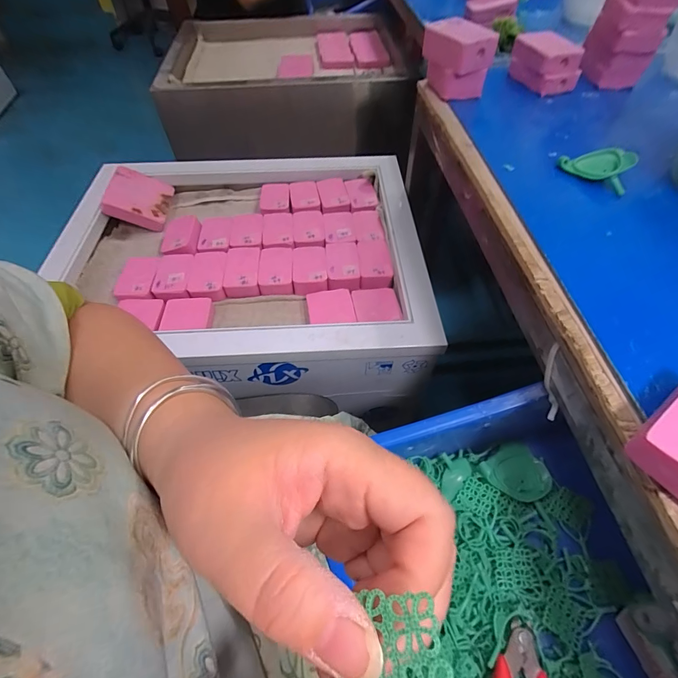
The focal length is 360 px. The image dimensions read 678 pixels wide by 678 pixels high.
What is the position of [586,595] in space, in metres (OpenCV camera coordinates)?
(0.172, 0.178, 0.251)

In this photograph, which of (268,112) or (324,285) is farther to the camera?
(268,112)

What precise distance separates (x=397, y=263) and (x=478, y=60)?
22.9 centimetres

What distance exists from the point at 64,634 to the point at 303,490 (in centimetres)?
8.2

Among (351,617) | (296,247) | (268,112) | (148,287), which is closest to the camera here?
(351,617)

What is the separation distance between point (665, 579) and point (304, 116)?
0.879 meters

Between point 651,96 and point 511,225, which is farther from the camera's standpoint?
point 651,96

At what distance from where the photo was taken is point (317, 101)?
28.69 inches

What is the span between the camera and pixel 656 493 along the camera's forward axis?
6.77 inches

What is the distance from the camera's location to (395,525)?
0.359 ft

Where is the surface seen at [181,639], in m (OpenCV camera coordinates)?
(-0.063, 0.121, 0.145)

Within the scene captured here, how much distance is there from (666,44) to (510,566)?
2.024 feet

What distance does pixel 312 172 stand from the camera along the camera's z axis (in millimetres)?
618

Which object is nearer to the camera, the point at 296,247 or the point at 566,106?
the point at 566,106

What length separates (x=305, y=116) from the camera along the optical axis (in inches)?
30.60

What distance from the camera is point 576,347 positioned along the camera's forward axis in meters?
0.219

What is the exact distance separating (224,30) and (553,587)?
116.1 centimetres

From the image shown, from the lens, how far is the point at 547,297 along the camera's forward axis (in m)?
0.241

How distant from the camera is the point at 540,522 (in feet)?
0.914

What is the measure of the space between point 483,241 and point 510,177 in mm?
67

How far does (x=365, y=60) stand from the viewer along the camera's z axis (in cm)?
78.8

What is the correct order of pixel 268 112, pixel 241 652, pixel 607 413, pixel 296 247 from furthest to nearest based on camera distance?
pixel 268 112
pixel 296 247
pixel 607 413
pixel 241 652

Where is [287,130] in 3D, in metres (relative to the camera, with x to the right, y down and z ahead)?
(-0.117, -0.473, 0.817)
